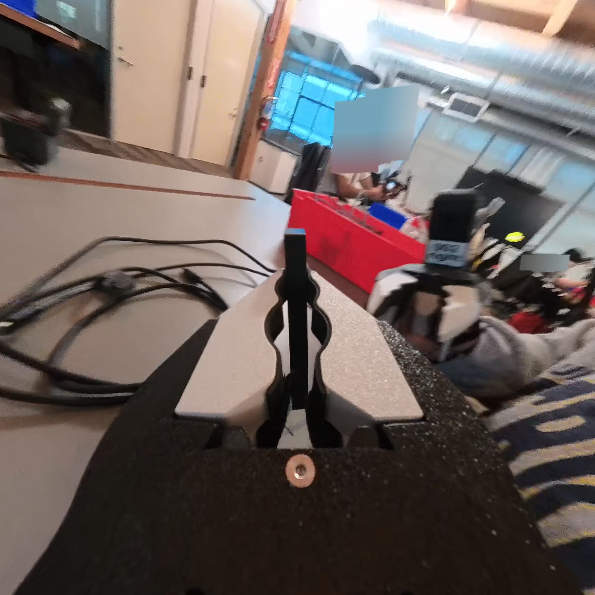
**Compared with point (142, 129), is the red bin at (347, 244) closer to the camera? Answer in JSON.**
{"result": true}

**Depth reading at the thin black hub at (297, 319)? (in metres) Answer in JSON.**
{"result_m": 0.135}

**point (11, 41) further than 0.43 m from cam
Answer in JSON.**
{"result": true}

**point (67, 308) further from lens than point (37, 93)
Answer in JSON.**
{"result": false}

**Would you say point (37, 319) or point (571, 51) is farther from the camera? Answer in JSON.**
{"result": "point (571, 51)"}

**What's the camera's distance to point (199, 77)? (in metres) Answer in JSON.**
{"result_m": 3.714}

